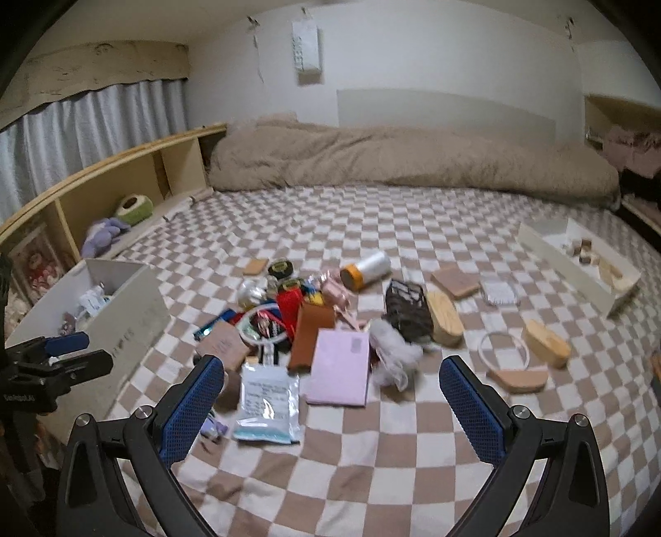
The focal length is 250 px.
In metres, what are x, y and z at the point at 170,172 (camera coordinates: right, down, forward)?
(-0.795, -0.547, 0.974)

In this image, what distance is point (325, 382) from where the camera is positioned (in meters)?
0.27

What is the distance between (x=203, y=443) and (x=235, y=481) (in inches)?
2.36

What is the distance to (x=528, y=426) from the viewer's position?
0.172 ft

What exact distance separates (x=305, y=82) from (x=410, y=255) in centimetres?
105.9

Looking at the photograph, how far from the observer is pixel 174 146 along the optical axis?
2.915 ft

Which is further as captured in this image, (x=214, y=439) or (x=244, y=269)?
(x=244, y=269)

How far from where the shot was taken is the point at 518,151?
2.280ft

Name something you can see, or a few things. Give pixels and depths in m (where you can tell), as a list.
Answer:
- white ring (504, 351)
- black wire basket (407, 310)
- brown leather case (310, 334): 0.314 m

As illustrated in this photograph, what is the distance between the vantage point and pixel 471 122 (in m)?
0.89

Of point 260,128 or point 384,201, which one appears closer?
point 384,201

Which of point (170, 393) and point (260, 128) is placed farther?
point (260, 128)

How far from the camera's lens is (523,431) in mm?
51

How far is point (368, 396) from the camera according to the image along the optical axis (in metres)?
0.26

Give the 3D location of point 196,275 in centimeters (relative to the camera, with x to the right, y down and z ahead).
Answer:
(-29.8, -1.9, 50.2)

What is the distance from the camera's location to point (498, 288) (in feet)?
1.25

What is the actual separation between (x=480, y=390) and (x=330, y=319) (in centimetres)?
26.3

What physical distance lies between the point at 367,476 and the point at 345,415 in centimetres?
7.4
